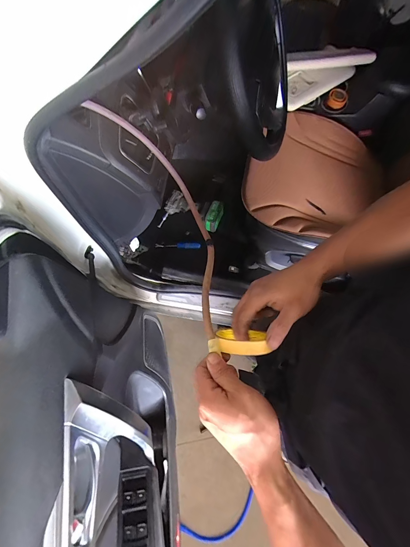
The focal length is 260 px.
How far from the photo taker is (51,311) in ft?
1.15

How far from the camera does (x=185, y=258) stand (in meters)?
1.16

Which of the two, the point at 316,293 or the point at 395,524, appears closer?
the point at 395,524

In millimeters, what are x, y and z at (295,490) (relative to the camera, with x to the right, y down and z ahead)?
(91, 218, 261)

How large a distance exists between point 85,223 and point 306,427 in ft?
1.89

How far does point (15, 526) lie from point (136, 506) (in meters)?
0.27

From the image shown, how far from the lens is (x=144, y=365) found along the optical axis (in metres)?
0.67

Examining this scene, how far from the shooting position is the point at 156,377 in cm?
69.9

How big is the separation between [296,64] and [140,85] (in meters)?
0.65

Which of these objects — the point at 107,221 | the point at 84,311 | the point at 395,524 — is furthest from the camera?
the point at 107,221

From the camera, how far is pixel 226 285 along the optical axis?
104.2cm

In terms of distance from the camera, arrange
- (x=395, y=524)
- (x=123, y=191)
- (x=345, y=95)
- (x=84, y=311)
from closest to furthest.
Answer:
(x=395, y=524), (x=84, y=311), (x=123, y=191), (x=345, y=95)

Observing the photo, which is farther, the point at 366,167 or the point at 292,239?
the point at 366,167

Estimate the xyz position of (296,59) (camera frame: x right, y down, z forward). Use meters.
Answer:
(0.294, -0.685, 0.833)

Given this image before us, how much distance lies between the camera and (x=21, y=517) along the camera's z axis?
0.876ft

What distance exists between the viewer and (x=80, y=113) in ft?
1.38

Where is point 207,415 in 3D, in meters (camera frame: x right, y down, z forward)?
(0.003, 0.160, 0.294)

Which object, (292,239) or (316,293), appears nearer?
(316,293)

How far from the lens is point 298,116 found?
89.6 centimetres

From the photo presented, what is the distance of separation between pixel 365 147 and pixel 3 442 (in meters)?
1.20

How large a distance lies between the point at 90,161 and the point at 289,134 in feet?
2.34

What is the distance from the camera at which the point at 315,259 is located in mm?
391

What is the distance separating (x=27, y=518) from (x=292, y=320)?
363mm
